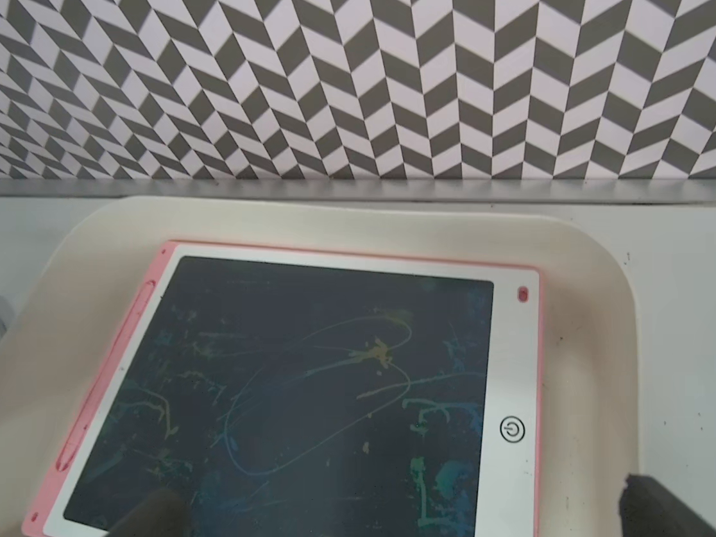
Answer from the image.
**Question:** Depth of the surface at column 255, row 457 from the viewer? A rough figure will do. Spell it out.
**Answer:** twenty-five centimetres

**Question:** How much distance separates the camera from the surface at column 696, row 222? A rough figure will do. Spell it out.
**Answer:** thirty-two centimetres

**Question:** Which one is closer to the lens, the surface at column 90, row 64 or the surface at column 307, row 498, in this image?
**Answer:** the surface at column 307, row 498

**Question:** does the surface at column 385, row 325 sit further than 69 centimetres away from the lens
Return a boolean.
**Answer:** false

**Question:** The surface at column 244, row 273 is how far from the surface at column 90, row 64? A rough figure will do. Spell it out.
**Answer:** twenty centimetres

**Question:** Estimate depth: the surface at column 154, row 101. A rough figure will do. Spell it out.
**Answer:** thirty-six centimetres

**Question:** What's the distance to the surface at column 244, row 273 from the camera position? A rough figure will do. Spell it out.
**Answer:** thirty-two centimetres

